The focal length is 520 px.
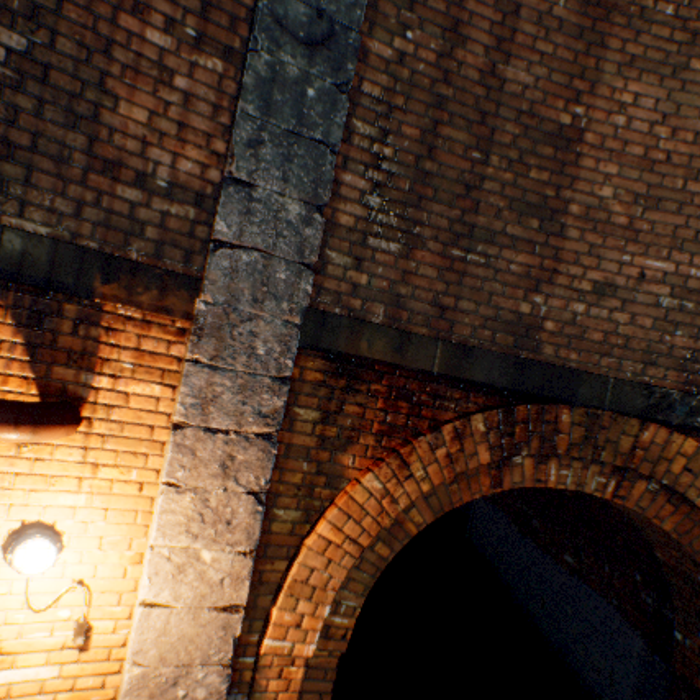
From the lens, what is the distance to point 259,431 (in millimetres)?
3403

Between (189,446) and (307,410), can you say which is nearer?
(189,446)

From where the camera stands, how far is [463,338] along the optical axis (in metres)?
4.00

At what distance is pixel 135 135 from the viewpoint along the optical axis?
128 inches

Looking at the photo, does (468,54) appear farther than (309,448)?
Yes

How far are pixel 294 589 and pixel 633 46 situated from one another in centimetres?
480

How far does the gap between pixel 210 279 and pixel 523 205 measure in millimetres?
2418

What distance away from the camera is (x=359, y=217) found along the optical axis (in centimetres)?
383

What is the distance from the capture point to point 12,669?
2997 mm

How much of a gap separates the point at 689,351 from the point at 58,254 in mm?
4431

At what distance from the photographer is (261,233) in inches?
133

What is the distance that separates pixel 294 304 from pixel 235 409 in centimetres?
78

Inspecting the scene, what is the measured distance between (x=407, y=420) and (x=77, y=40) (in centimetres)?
304

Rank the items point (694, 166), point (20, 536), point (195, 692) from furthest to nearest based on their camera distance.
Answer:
point (694, 166) > point (195, 692) > point (20, 536)

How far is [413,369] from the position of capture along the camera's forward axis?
3808mm

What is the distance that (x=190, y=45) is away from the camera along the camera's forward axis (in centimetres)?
339

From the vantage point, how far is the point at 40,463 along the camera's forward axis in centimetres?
305

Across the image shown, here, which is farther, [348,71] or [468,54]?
[468,54]

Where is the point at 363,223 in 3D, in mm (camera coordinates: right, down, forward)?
(101, -874, 3835)

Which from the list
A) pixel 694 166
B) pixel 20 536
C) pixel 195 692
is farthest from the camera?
pixel 694 166

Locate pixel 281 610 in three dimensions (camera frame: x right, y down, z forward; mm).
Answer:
(-475, 1821, 3495)

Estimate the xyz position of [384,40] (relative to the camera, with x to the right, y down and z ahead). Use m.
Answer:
(0.25, -2.12, 3.88)

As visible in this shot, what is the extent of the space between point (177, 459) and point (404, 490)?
1.60 metres
